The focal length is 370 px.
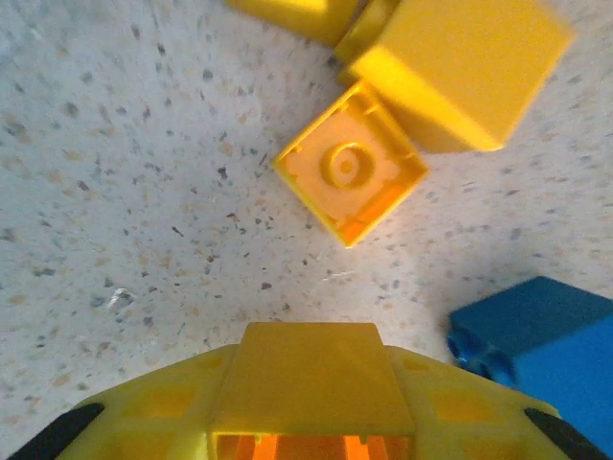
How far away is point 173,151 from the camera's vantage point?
0.334ft

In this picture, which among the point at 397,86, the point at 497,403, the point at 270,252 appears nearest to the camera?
the point at 497,403

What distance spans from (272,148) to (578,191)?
0.352 feet

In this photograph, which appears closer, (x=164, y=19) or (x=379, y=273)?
(x=164, y=19)

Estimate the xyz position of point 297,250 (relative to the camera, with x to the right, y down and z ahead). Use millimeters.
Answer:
(-3, 6, 113)

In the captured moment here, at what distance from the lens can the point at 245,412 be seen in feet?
0.197

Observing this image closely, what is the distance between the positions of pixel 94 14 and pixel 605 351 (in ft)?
0.531

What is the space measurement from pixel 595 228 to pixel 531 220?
2.8 cm

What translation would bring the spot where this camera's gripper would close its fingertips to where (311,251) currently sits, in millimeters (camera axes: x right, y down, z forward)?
(0, -28, 21)

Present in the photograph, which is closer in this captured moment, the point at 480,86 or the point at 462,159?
the point at 480,86

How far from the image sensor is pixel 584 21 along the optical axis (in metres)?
0.119

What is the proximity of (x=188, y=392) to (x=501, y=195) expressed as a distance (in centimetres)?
11.1

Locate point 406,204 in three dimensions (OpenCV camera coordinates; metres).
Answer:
(0.032, -0.008, 0.117)

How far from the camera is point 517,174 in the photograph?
0.405 feet

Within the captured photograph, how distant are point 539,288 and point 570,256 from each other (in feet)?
0.073

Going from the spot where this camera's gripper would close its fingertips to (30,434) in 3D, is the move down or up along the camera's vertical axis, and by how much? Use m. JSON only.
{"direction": "down", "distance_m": 0.025}

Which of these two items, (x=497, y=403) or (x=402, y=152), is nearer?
(x=497, y=403)

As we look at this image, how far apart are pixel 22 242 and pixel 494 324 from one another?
136 millimetres

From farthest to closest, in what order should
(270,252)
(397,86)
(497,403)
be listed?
1. (270,252)
2. (397,86)
3. (497,403)

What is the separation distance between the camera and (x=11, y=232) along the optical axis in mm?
97

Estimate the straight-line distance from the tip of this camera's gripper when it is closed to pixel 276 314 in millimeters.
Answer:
26

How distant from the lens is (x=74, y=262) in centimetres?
10.1

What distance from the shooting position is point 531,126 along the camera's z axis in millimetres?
121

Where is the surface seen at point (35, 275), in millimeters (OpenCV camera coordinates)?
(-73, 12, 100)

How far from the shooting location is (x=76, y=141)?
0.097m

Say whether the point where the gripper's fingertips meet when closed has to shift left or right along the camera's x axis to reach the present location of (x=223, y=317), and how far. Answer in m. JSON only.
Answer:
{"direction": "left", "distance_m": 0.026}

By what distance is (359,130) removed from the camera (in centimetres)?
10.0
